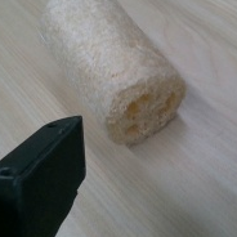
Of point x=207, y=134 and the short roll at x=111, y=85, the one with the larger depth is point x=207, y=134.
Of point x=159, y=191 and point x=148, y=29, the one with the larger depth is point x=148, y=29.
Of point x=83, y=113 and point x=187, y=155, the one with the larger depth is point x=83, y=113.
The distance from point x=207, y=134 to the short roll at x=111, y=85 is 63mm.
